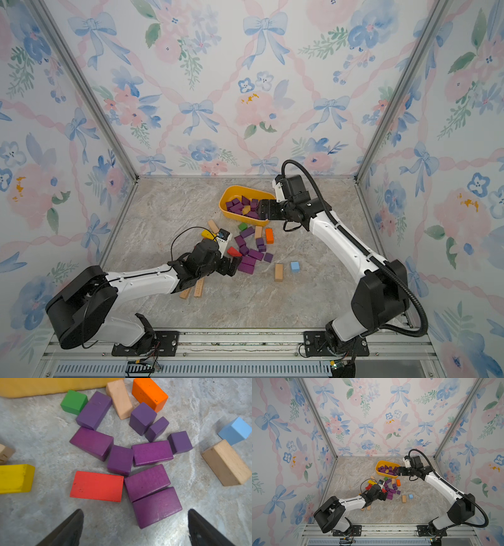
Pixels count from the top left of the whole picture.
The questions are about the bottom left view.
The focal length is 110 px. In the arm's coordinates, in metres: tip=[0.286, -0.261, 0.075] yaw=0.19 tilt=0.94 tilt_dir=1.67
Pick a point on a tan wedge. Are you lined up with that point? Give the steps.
Tan wedge: pixel (120, 399)
Spot straight below the gripper: (130, 512)
Error right in the picture ≈ -0.024 m
Error up in the picture ≈ 0.167 m
Picture right, in the arm's axes = (cos(yaw), sin(yaw)) = (cos(0.19), sin(0.19)) = (0.982, 0.189)
Picture up, in the arm's axes = (-sin(yaw), cos(yaw)) = (-0.189, 0.982)
Move = error right × picture right + error up × picture up = -0.024 × (0.982, 0.189) + 0.167 × (-0.189, 0.982) = (-0.055, 0.159) m
Goal = tip + move = (0.286, -0.261) + (-0.055, 0.159) = (0.231, -0.102) m
Distance to move = √((-0.055)² + 0.159²) = 0.168 m
Lined up (within 0.02 m)? 0.168 ≥ 0.02, so no
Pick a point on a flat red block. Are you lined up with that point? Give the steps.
Flat red block: pixel (97, 486)
Spot straight below the gripper: (130, 512)
Error right in the picture ≈ -0.044 m
Error up in the picture ≈ 0.027 m
Picture right, in the arm's axes = (cos(yaw), sin(yaw)) = (cos(0.19), sin(0.19)) = (0.982, 0.189)
Picture up, in the arm's axes = (-sin(yaw), cos(yaw)) = (-0.189, 0.982)
Move = error right × picture right + error up × picture up = -0.044 × (0.982, 0.189) + 0.027 × (-0.189, 0.982) = (-0.048, 0.018) m
Goal = tip + move = (0.286, -0.261) + (-0.048, 0.018) = (0.238, -0.243) m
Distance to move = √((-0.048)² + 0.018²) = 0.051 m
Lined up (within 0.02 m)? 0.051 ≥ 0.02, so no
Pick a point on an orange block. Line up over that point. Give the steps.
Orange block: pixel (149, 392)
Spot straight below the gripper: (130, 512)
Error right in the picture ≈ 0.026 m
Error up in the picture ≈ 0.173 m
Picture right, in the arm's axes = (cos(yaw), sin(yaw)) = (cos(0.19), sin(0.19)) = (0.982, 0.189)
Picture up, in the arm's axes = (-sin(yaw), cos(yaw)) = (-0.189, 0.982)
Move = error right × picture right + error up × picture up = 0.026 × (0.982, 0.189) + 0.173 × (-0.189, 0.982) = (-0.007, 0.175) m
Goal = tip + move = (0.286, -0.261) + (-0.007, 0.175) = (0.279, -0.086) m
Distance to move = √((-0.007)² + 0.175²) = 0.175 m
Lined up already (within 0.02 m)? 0.175 ≥ 0.02, so no
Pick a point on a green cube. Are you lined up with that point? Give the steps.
Green cube: pixel (73, 402)
Spot straight below the gripper: (130, 512)
Error right in the picture ≈ -0.098 m
Error up in the picture ≈ 0.150 m
Picture right, in the arm's axes = (cos(yaw), sin(yaw)) = (cos(0.19), sin(0.19)) = (0.982, 0.189)
Picture up, in the arm's axes = (-sin(yaw), cos(yaw)) = (-0.189, 0.982)
Move = error right × picture right + error up × picture up = -0.098 × (0.982, 0.189) + 0.150 × (-0.189, 0.982) = (-0.125, 0.129) m
Goal = tip + move = (0.286, -0.261) + (-0.125, 0.129) = (0.161, -0.132) m
Distance to move = √((-0.125)² + 0.129²) = 0.180 m
Lined up (within 0.02 m)? 0.180 ≥ 0.02, so no
